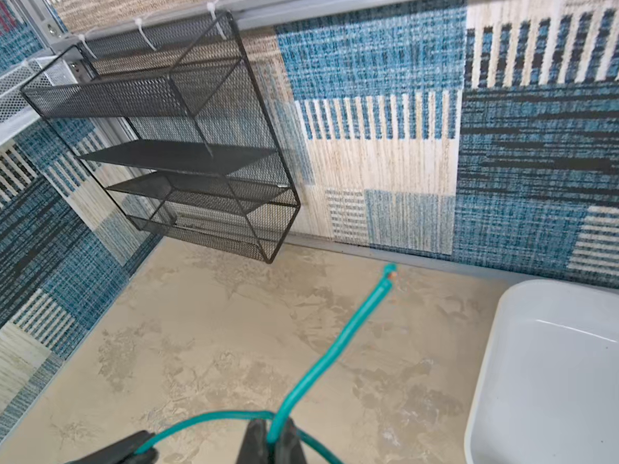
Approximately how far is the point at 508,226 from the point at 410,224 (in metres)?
0.130

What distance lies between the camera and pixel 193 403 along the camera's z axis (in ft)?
1.644

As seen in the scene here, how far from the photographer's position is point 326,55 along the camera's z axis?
1.473ft

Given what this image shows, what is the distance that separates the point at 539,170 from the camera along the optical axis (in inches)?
17.74

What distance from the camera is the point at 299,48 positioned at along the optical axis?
455 mm

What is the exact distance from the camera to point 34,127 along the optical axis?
583mm

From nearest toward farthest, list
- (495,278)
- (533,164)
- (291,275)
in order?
(533,164) → (495,278) → (291,275)

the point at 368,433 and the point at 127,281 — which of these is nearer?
the point at 368,433

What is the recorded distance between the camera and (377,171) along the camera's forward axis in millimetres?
541

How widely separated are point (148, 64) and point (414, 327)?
523 mm

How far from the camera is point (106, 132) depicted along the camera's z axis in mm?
693

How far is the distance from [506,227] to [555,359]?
164 mm

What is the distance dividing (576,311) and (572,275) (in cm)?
10.4

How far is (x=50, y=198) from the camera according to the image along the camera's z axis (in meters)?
0.617

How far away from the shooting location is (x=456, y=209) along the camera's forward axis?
1.744 feet

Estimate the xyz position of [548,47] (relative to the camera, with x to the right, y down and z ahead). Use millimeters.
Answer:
(222, -163, 367)

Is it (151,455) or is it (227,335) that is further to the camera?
(227,335)

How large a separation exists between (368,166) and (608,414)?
37.6 cm

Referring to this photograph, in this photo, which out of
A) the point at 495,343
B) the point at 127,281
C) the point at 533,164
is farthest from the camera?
the point at 127,281

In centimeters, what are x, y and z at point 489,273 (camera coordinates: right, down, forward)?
(25.8, 5.7, 54.8)

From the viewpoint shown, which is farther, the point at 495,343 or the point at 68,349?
the point at 68,349

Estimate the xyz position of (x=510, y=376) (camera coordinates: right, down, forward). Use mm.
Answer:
(233, 160, 441)

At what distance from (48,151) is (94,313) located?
327mm
